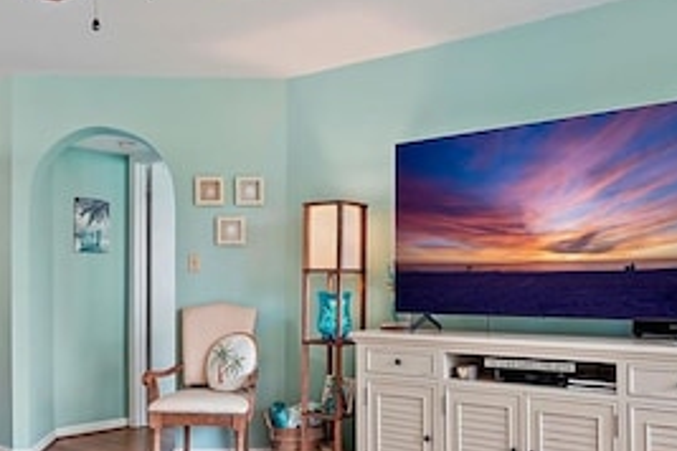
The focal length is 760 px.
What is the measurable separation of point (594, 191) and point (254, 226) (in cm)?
214

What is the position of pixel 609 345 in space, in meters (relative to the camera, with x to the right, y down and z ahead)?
(1.08, 0.49, 3.13)

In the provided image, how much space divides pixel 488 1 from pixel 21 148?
9.58 feet

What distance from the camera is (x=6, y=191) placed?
4.72 meters

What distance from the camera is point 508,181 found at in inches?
144

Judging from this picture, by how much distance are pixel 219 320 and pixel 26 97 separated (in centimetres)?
186

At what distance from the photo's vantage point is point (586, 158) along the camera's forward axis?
342 cm

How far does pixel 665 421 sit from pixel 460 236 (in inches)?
49.3

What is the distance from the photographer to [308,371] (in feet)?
14.0

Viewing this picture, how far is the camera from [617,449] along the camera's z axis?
10.1 feet

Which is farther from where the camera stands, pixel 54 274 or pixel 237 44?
pixel 54 274

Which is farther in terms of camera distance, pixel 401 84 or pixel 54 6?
pixel 401 84

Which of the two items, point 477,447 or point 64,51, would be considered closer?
point 477,447

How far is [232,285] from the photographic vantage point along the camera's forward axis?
15.6 feet

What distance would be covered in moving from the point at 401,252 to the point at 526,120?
2.92 feet

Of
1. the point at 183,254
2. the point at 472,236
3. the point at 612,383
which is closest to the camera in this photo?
the point at 612,383

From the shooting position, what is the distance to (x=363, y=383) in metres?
3.84

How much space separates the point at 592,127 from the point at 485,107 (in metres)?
0.73

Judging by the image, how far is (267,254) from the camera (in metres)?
4.75

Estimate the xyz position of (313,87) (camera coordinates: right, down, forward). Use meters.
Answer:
(-0.17, -0.83, 4.71)

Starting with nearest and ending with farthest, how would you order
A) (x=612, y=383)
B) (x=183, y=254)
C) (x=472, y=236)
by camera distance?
(x=612, y=383) < (x=472, y=236) < (x=183, y=254)

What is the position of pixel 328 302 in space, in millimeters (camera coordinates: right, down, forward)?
(-70, 459, 4416)

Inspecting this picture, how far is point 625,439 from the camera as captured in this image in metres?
3.06
